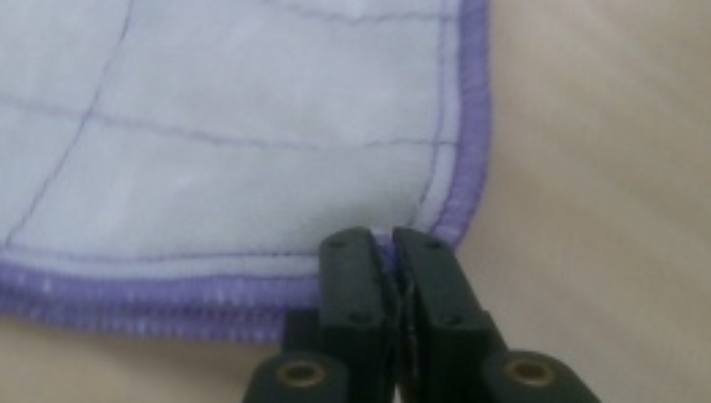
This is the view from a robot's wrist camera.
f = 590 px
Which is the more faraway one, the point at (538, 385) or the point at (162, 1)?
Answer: the point at (162, 1)
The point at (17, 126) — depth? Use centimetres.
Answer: 12.8 cm
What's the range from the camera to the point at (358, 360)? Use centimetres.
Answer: 7.5 cm
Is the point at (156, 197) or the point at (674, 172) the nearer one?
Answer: the point at (156, 197)
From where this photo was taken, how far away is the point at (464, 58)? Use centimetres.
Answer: 15.6 cm
